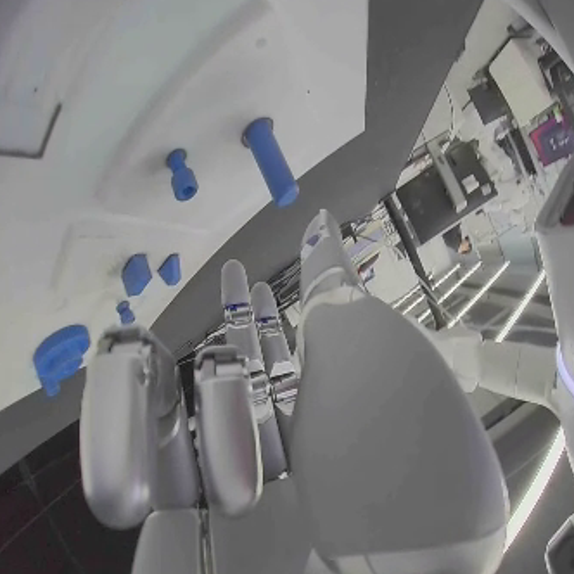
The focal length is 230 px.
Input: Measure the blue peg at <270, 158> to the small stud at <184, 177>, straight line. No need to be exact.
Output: 5 cm
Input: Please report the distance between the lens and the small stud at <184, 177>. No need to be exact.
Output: 11 cm
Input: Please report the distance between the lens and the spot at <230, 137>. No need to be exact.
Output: 13 cm
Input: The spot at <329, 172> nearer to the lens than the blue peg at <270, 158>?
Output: no
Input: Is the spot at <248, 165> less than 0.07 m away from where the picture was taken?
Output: no
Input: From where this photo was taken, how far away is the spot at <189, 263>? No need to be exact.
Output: 25 cm
